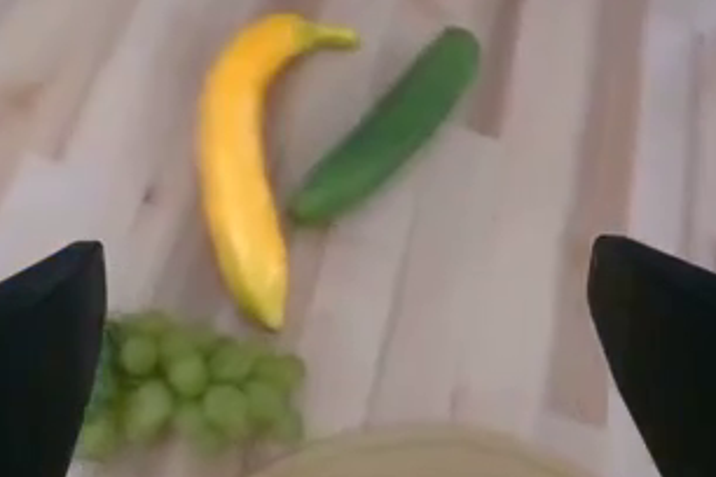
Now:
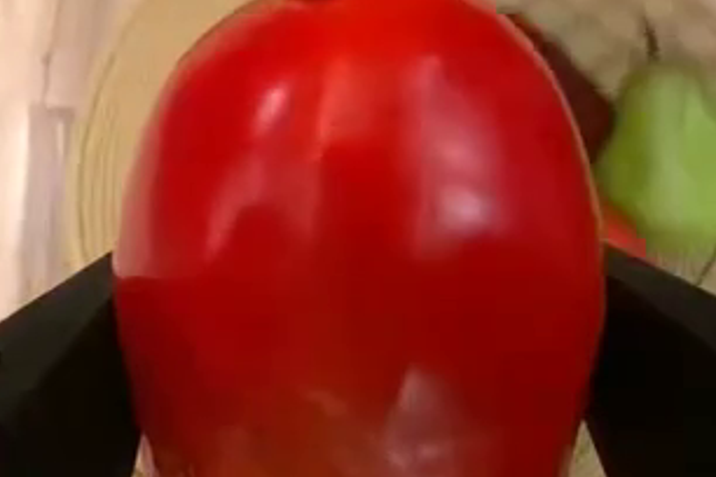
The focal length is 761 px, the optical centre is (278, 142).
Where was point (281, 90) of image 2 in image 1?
out of view
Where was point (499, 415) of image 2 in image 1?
out of view
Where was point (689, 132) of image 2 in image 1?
out of view
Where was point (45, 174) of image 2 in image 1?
out of view
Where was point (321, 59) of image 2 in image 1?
out of view
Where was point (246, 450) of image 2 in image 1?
out of view
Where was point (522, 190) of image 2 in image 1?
moved
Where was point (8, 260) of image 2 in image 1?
out of view
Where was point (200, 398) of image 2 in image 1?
moved
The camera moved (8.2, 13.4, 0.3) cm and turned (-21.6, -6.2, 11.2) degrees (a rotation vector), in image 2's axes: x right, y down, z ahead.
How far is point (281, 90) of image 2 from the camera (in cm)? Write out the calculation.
Same point in image 1: out of view, so can't triangulate
Depth ≈ 6.9 cm
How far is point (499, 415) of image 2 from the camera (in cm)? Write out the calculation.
Same point in image 1: out of view, so can't triangulate
Depth ≈ 7.2 cm
